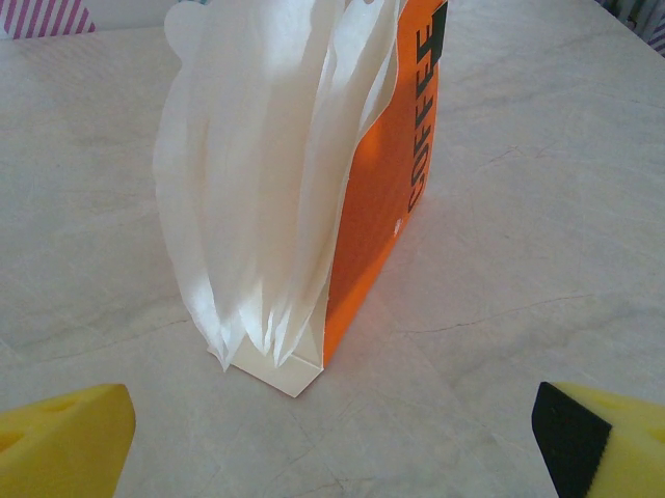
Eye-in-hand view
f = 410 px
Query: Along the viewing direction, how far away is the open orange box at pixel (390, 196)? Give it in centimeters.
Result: 16.8
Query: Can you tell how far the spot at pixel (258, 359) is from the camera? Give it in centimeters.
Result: 16.3
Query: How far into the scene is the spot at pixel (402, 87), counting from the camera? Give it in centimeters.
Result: 13.9
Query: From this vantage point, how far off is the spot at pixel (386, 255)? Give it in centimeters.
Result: 19.2
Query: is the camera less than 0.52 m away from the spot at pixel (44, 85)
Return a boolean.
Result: true
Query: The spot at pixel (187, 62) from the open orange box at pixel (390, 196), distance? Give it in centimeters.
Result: 8.9
